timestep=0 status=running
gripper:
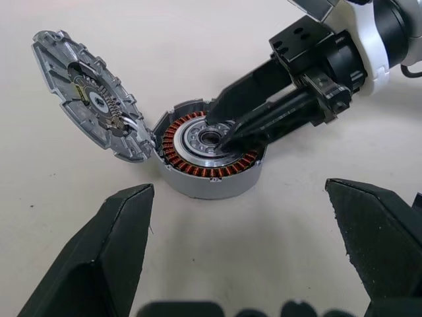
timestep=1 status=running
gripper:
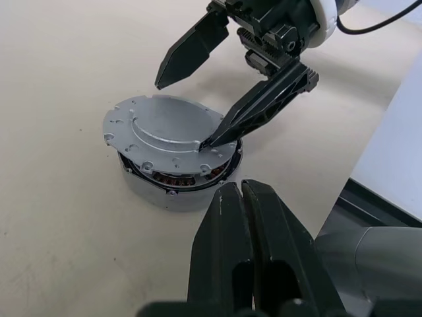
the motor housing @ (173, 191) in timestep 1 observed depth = 0.164 meters.
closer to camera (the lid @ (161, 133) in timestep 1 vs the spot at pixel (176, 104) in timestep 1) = The lid @ (161, 133) in timestep 1.
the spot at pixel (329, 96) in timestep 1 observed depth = 0.308 meters.
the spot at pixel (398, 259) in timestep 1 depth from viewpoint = 0.307 meters.
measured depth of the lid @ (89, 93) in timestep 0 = 0.149 meters.
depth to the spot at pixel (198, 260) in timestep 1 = 0.064 meters.
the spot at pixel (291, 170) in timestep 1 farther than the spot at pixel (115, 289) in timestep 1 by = 0.076 meters.
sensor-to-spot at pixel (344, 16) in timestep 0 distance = 0.141 meters.
